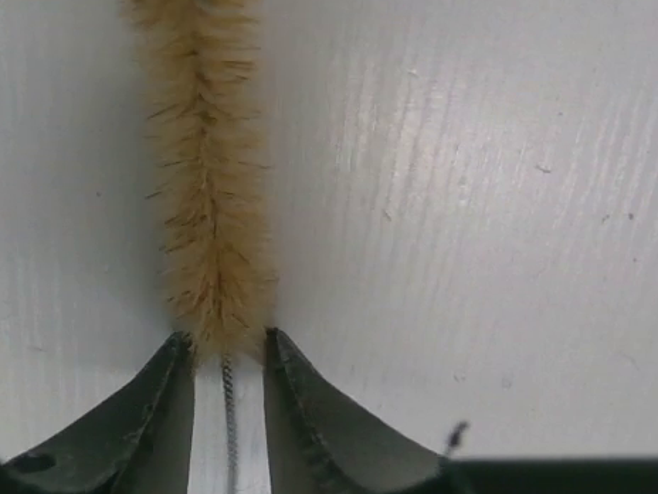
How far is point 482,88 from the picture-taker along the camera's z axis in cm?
13.8

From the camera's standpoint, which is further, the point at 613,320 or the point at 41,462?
the point at 613,320

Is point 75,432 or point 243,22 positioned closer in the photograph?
point 75,432

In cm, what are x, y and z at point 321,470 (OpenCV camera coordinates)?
(-0.1, 2.6, 7.0)

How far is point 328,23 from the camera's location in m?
0.13

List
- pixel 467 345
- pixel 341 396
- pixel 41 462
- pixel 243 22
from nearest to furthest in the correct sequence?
1. pixel 41 462
2. pixel 341 396
3. pixel 243 22
4. pixel 467 345

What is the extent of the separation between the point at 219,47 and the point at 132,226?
0.04 m

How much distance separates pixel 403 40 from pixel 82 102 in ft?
0.23

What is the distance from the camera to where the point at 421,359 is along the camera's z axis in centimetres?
15.8

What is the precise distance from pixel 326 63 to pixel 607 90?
60 mm

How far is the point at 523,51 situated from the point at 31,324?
129 millimetres

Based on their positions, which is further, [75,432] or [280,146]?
[280,146]

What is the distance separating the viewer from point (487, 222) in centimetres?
14.8

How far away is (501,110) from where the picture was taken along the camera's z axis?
14.0cm

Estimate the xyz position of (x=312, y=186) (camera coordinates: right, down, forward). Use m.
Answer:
(-0.004, -0.014, 0.141)

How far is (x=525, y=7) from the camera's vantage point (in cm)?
13.4

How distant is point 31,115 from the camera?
0.13 m

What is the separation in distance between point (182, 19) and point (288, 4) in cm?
2.2

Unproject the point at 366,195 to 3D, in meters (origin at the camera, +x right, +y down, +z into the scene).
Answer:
(0.008, -0.012, 0.143)

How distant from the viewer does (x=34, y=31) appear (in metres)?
0.12

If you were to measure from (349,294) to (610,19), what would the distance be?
79 millimetres

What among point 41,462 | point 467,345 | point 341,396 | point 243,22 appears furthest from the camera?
point 467,345

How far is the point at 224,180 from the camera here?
0.14 meters
